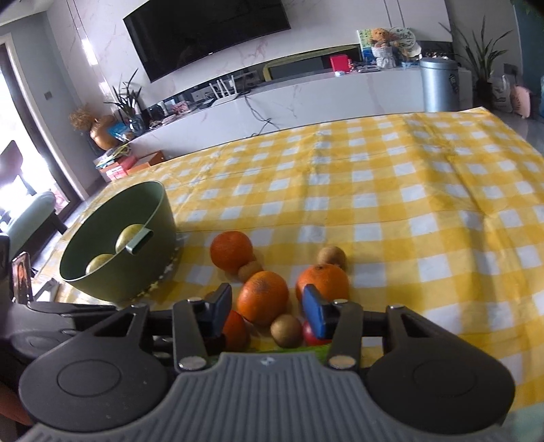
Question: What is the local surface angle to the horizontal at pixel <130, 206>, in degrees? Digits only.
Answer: 75

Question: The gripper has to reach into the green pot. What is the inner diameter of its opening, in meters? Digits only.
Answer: 0.189

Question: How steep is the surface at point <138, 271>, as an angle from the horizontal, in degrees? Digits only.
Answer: 72

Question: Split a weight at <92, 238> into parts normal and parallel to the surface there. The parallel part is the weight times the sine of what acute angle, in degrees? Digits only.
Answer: 74

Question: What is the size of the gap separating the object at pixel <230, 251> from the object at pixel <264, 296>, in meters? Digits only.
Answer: 0.047

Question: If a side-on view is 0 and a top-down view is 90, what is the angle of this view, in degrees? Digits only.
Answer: 37

